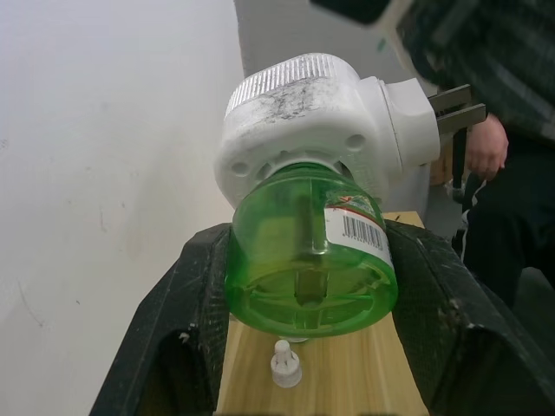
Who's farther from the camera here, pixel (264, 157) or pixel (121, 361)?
pixel (264, 157)
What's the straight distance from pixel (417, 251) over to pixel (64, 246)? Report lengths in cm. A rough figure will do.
21
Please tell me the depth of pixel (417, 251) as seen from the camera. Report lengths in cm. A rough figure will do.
7
